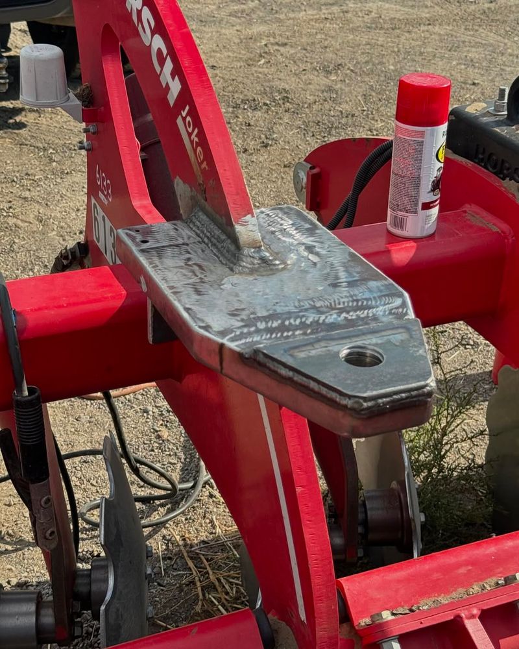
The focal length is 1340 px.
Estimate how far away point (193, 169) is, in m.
1.411
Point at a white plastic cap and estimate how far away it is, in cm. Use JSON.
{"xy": [43, 76], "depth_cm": 201.9}
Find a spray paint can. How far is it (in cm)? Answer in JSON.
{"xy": [418, 154], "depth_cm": 160.2}
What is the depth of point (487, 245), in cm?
162.2
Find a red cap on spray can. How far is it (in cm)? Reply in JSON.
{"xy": [423, 99], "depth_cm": 157.5}
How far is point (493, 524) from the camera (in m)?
2.046
